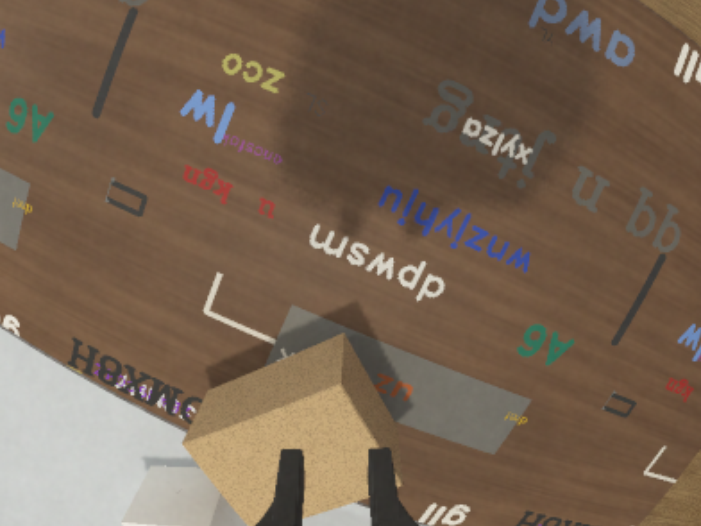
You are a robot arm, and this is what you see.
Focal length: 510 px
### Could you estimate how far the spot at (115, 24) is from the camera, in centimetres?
around 21.1 centimetres

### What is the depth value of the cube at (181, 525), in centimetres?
around 23.6 centimetres

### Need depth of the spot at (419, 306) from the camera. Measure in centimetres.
around 25.2 centimetres

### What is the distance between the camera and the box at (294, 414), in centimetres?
around 21.1 centimetres

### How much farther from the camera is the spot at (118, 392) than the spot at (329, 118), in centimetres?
around 4.7 centimetres

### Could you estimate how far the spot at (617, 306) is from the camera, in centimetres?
around 25.2 centimetres

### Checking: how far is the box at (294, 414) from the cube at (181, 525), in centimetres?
around 10.1 centimetres

